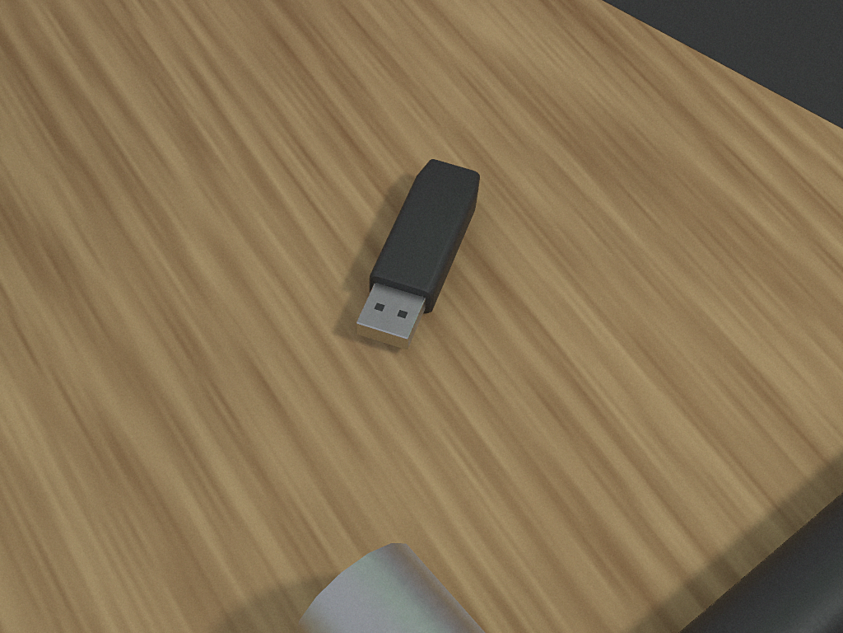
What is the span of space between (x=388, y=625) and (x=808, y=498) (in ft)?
0.328

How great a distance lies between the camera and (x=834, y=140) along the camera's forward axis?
1.110ft

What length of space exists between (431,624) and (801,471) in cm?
9.6

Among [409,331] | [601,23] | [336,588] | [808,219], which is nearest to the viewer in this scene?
[336,588]

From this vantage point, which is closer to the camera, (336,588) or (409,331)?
(336,588)

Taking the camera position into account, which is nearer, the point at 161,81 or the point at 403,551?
the point at 403,551

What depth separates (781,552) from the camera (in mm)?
247

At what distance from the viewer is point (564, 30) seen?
0.357 m

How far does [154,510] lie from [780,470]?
0.424 feet

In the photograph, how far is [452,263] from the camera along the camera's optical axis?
1.006ft

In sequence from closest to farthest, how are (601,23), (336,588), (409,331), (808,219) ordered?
(336,588) < (409,331) < (808,219) < (601,23)

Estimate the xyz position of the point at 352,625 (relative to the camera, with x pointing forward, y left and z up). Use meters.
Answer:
(0.230, 0.012, -0.053)

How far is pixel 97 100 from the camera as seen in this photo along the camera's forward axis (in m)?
0.334

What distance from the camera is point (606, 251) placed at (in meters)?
0.313

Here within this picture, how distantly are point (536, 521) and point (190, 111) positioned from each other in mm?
137

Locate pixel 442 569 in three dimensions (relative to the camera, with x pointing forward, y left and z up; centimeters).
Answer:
(26.4, -0.4, -5.0)

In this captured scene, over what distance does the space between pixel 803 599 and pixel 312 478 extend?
99 millimetres

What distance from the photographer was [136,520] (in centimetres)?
26.7

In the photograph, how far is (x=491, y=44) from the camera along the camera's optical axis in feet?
1.157

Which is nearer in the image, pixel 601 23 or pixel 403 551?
pixel 403 551

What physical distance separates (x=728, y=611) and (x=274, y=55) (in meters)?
0.186

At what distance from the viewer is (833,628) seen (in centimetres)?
23.5

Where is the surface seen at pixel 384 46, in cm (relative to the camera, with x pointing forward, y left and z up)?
(35.0, 1.0, 7.0)
